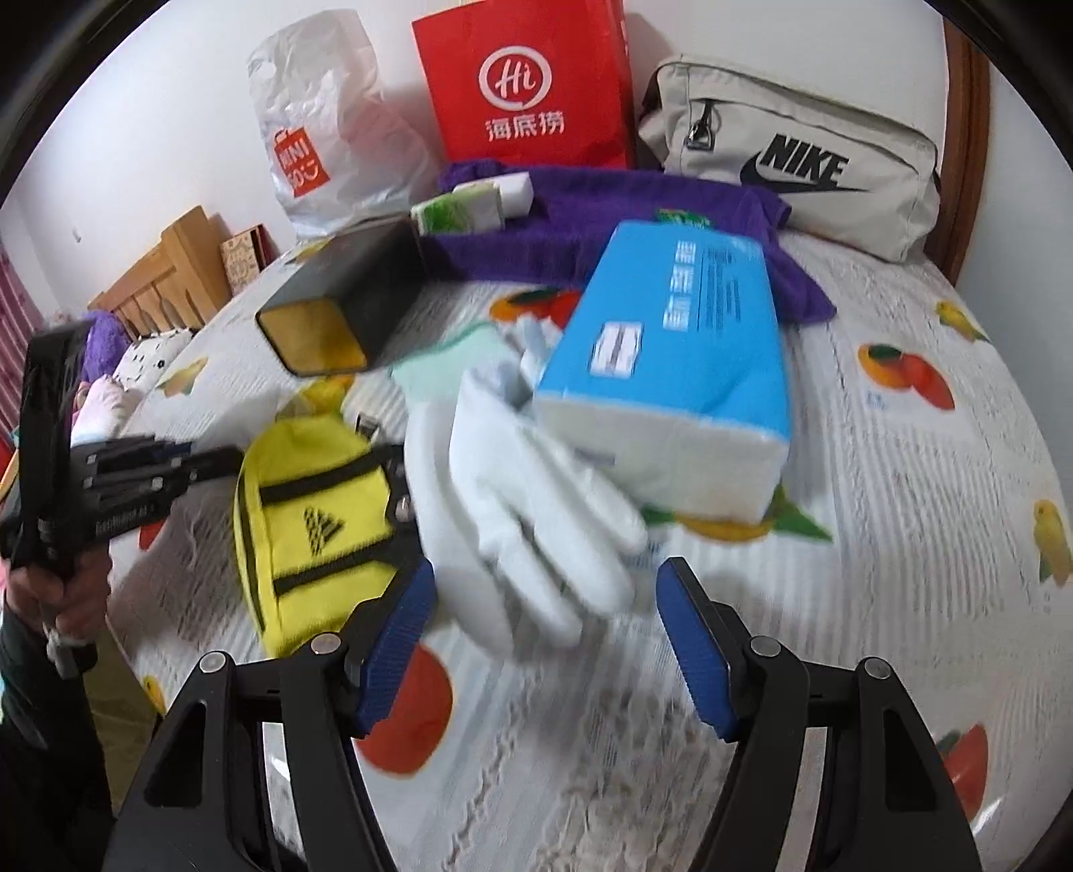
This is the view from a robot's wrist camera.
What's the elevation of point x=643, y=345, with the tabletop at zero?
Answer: 5.7 cm
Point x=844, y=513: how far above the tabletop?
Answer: 0.0 cm
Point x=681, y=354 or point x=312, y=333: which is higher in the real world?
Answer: point x=681, y=354
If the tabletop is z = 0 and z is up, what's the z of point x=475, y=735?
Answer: 0.0 cm
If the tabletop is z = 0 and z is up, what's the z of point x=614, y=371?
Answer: 5.6 cm
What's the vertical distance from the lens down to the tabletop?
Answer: 14.6 cm
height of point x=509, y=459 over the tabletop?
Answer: 3.6 cm
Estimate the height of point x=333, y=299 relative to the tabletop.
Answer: 5.6 cm
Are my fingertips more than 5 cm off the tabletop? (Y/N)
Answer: N
